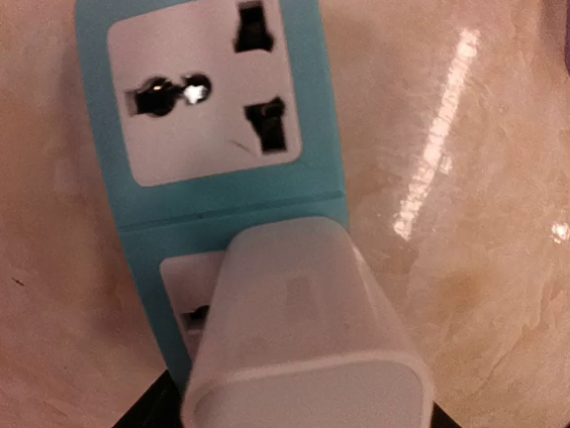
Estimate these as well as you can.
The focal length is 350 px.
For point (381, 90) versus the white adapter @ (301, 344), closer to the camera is the white adapter @ (301, 344).
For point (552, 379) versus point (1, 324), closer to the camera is point (1, 324).
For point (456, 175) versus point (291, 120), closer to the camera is point (291, 120).
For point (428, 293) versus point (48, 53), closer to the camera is point (48, 53).
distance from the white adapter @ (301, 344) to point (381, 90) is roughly 7.7 centimetres
